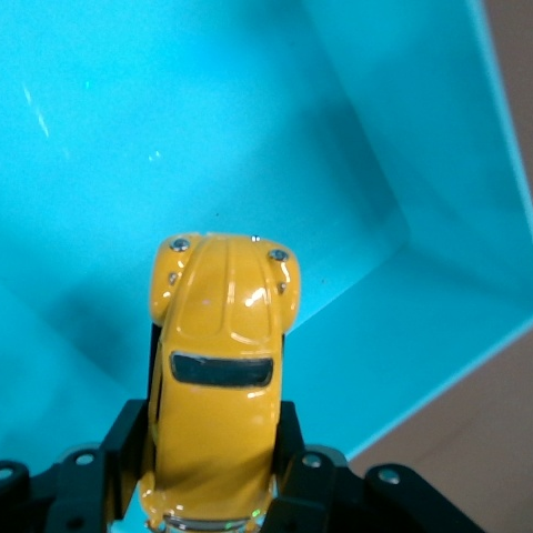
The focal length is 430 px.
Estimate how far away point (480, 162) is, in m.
0.196
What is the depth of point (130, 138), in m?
0.230
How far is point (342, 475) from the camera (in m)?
0.116
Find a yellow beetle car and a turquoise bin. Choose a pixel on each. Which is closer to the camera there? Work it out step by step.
Yellow beetle car: pixel (223, 289), depth ≈ 12.6 cm
Turquoise bin: pixel (61, 136), depth ≈ 21.9 cm
Comparison: 12.6 < 21.9
Closer: yellow beetle car
